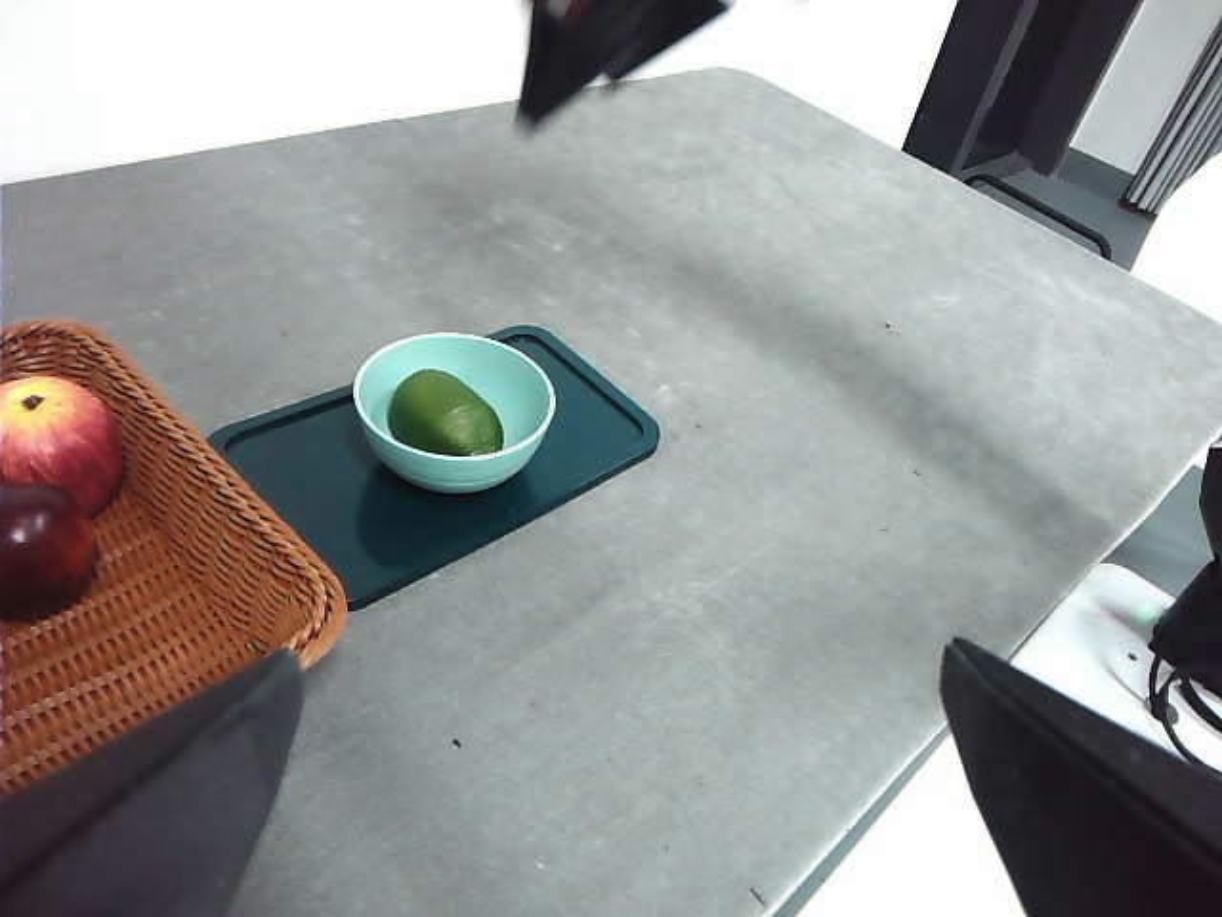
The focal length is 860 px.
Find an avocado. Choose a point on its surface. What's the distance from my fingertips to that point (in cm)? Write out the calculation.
Where the fingertips would meet: at (632, 668), depth: about 12.3 cm
Avocado: at (434, 415), depth: about 53.3 cm
Forward = object depth - fingertip depth = 53.3 - 12.3 = 41.0 cm
Right of the fingertips: about -11.9 cm
Down from the fingertips: about -5.7 cm
Total distance = sqrt(forward^2 + right^2 + down^2) = sqrt(41.0^2 + (-11.9)^2 + (-5.7)^2) = 43.1 cm
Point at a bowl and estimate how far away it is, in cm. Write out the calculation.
Position in the image: (499, 371)
Edges: (359, 412), (552, 412)
Size in the image = 552 - 359 = 193 px
Actual size: about 12.0 cm
Depth = focal length * actual size / size in the image = 860 * 12.0 / 193 = 53.5 cm
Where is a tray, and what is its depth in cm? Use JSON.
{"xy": [384, 533], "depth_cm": 51.9}
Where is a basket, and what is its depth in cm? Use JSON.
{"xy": [205, 583], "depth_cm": 45.9}
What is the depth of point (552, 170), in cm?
91.3
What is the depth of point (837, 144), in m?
1.102
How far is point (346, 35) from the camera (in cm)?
85.3
